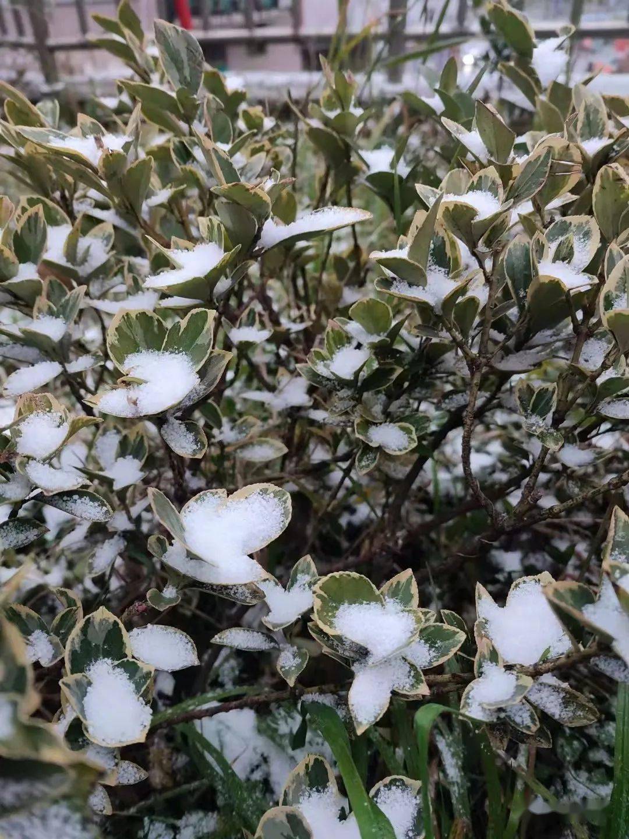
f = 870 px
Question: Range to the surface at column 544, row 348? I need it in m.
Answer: 0.423 meters

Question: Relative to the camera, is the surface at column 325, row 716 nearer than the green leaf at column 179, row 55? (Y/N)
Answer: Y

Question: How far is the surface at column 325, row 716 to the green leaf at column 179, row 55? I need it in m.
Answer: 0.346 meters

